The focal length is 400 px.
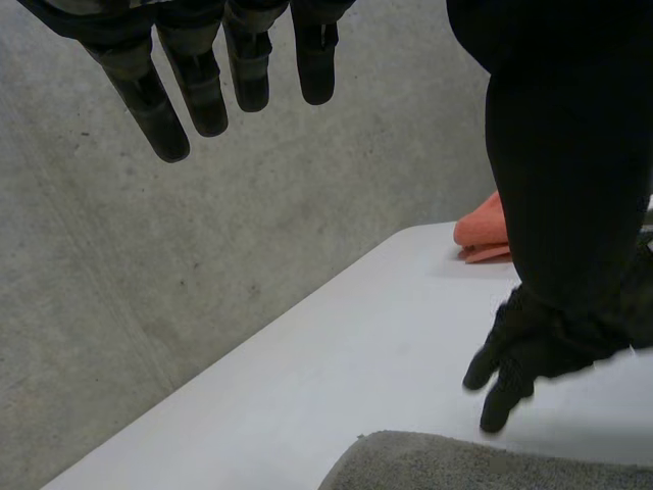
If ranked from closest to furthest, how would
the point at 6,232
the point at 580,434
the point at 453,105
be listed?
the point at 580,434 < the point at 6,232 < the point at 453,105

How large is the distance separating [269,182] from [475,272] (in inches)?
16.74

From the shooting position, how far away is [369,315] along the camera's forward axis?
2.043 feet

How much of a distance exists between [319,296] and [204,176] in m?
0.318

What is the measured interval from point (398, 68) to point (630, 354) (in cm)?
90.4

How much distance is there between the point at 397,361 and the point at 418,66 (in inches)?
35.68

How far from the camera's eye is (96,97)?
61.6 cm

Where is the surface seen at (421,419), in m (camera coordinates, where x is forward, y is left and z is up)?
(0.375, -0.089, -0.161)

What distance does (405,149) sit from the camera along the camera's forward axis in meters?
1.054

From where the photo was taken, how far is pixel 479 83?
4.216 ft

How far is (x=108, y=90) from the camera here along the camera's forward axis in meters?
0.627

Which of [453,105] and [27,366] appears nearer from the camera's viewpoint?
[27,366]

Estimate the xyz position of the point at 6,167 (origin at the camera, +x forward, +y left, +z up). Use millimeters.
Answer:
(545, 441, 111)

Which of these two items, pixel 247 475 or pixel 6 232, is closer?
pixel 247 475

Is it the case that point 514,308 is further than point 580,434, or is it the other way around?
point 580,434

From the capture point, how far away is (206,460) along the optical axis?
0.448 metres

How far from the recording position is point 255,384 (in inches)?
22.43

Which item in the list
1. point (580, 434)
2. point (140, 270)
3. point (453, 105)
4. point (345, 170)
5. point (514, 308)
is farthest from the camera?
point (453, 105)

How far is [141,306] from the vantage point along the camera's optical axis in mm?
643

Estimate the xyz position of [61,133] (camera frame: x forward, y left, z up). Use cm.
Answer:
(58.6, 39.2, 17.0)

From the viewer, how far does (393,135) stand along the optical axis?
1026 mm

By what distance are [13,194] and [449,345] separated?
61.1 centimetres

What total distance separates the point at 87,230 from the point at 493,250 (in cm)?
61.7
